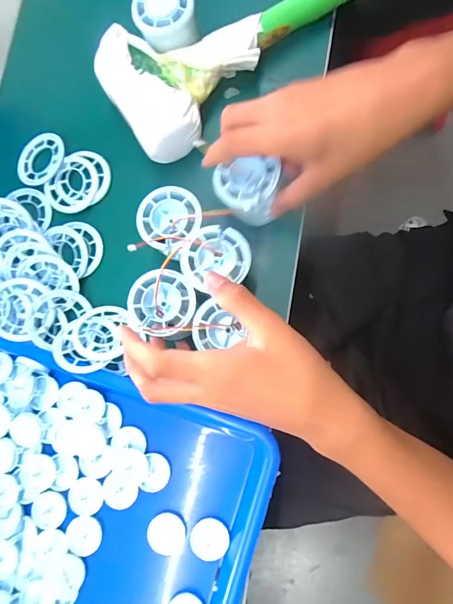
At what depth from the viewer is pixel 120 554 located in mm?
328

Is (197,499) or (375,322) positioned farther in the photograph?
(375,322)

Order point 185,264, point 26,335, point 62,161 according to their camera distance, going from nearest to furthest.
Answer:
point 185,264, point 26,335, point 62,161

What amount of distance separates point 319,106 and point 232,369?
0.18m

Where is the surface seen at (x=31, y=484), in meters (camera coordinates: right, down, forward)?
(-0.174, 0.163, 0.342)

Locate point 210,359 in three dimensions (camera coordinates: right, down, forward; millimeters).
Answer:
(-10, 38, 258)

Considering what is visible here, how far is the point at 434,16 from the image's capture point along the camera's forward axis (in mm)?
660

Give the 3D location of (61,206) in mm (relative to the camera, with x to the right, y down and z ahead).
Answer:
(-165, -96, 385)

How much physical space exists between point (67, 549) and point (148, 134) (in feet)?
1.23

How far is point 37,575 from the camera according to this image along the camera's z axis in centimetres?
32.8

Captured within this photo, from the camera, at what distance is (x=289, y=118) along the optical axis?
260 mm

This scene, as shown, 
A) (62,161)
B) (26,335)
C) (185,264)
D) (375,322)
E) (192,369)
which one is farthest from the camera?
(375,322)

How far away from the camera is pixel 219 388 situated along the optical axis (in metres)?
0.26

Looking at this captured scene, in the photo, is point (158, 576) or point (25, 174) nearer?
point (158, 576)

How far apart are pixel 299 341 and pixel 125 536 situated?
23.2 centimetres

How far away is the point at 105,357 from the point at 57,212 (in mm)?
161

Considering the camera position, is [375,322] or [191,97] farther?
[375,322]

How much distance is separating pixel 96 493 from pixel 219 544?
4.53 inches

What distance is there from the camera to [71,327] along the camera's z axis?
0.36 metres

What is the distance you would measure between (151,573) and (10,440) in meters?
0.17

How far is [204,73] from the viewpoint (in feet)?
1.17

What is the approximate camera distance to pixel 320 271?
0.54 meters

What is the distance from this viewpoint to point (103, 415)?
0.35m
